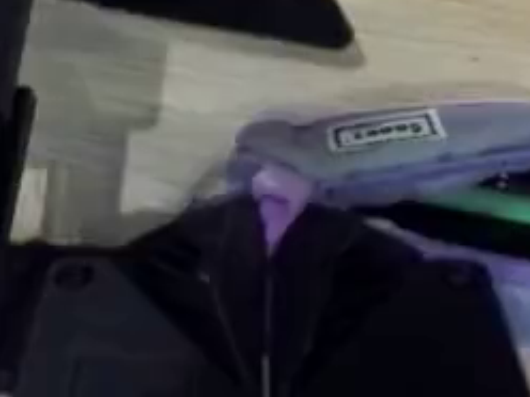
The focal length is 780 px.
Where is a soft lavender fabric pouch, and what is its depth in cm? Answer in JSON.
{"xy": [368, 159], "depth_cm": 23.4}
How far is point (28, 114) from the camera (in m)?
0.235
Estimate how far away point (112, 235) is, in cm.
33.4
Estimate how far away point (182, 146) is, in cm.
33.4
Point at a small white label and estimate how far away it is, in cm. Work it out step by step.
Pixel: (402, 126)
Edges: (329, 137), (441, 123)
Apparent size = √((441 - 329)² + (137 - 123)²) = 113 px
Physical size ≈ 3.6 cm
Distance from the camera = focal length · physical size / apparent size = 780 · 3.6 / 113 = 24.8 cm
